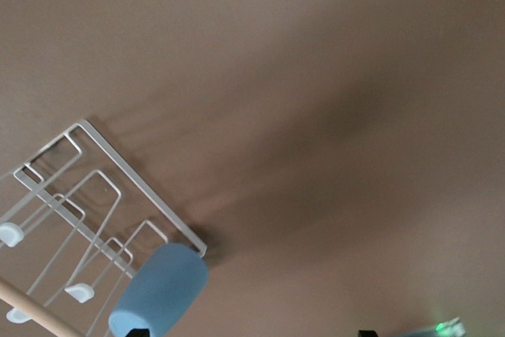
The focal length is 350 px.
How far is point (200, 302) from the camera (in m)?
0.561
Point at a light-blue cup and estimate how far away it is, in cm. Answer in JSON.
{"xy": [155, 285], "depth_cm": 38.6}
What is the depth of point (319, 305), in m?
0.546
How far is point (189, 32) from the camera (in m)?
0.338
